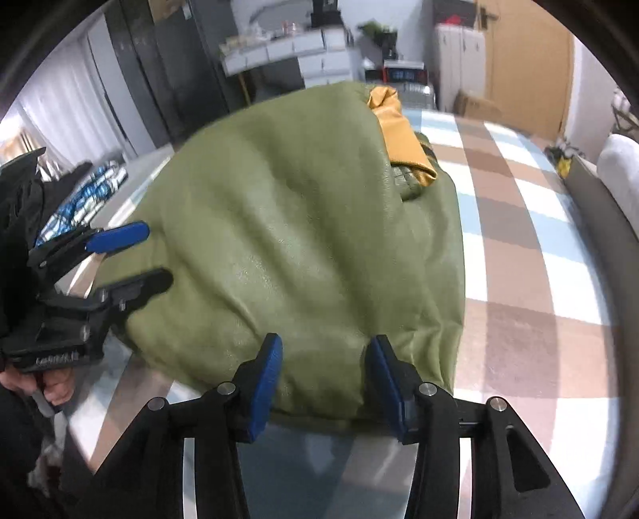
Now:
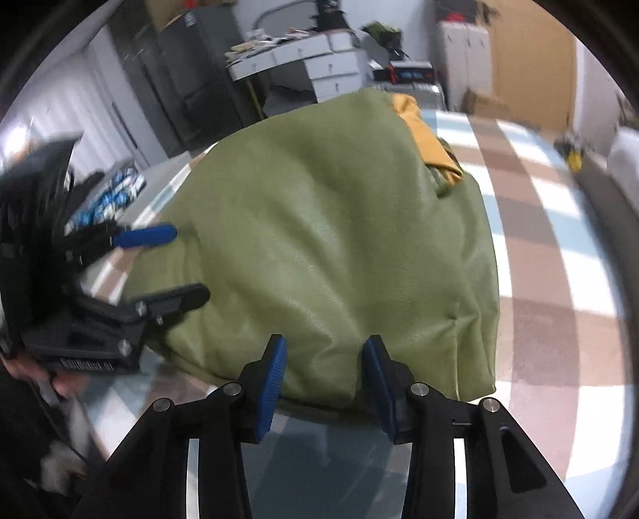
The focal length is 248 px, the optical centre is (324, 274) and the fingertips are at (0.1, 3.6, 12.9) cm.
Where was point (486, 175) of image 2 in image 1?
[467, 174]
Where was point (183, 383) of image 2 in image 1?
[150, 379]
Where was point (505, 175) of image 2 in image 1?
[489, 175]
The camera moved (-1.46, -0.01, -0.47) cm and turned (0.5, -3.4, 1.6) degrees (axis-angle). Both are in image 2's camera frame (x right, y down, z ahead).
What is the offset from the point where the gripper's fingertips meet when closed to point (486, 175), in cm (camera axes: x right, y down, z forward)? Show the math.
Same point in image 1: (467, 174)
Lens distortion: too large to triangulate
Estimated depth: about 21.2 cm
Right of the camera: about 17.7 cm
Down from the camera: about -10.9 cm
From the fingertips = (right, down, depth) - fingertips = (17.7, -10.9, 21.2) - (0.1, 3.6, 12.9) = (17.6, -14.5, 8.3) cm
Between the fingers? no
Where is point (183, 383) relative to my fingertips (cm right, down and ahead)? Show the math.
Same point in image 1: (150, 379)
Lens distortion: too large to triangulate
Estimated depth: about 14.8 cm
Right of the camera: about -10.3 cm
Down from the camera: about 7.9 cm
From the fingertips = (right, down, depth) - fingertips = (-10.3, 7.9, 14.8) - (0.1, 3.6, 12.9) = (-10.4, 4.3, 1.9) cm
Between the fingers? no
